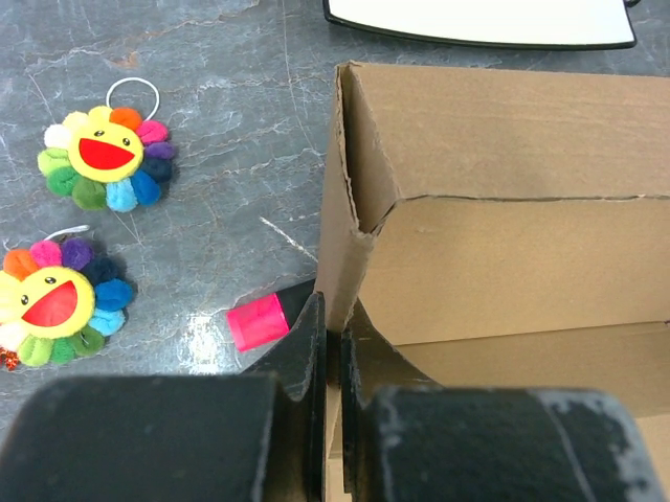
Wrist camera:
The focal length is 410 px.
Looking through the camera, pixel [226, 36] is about 0.277 m away.
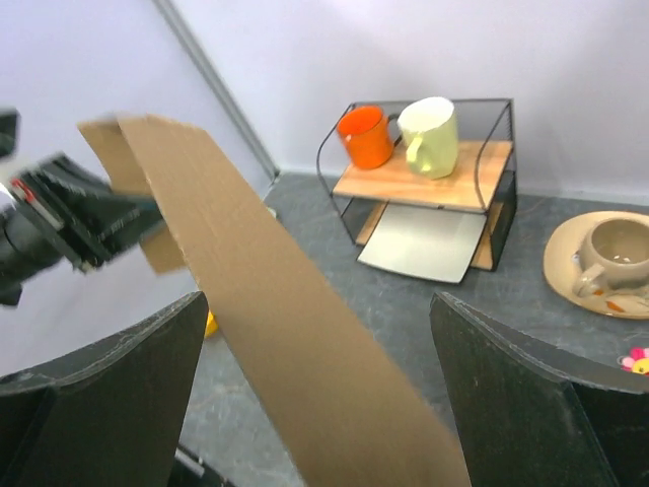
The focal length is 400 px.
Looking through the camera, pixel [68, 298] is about 0.804 m away.
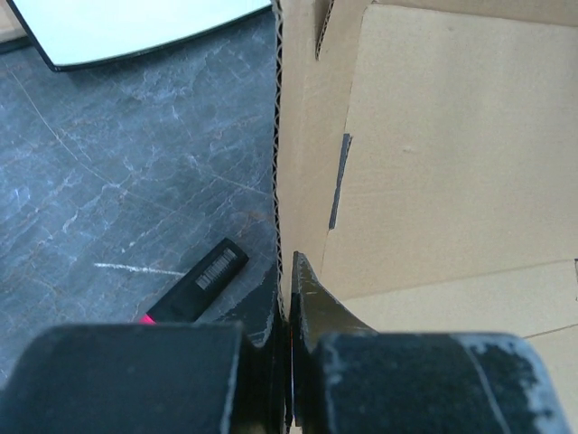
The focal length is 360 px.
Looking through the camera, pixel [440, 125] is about 0.209 m away.
